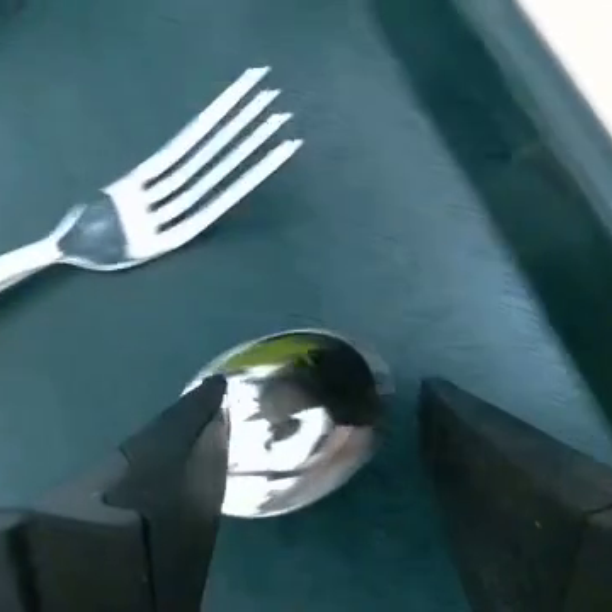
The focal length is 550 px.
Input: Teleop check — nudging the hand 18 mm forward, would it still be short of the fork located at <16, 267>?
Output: Yes
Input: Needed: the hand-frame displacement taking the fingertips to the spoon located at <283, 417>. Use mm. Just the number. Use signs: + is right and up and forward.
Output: -9, -4, 1
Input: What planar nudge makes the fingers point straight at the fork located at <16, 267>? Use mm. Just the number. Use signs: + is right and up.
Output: -76, 17
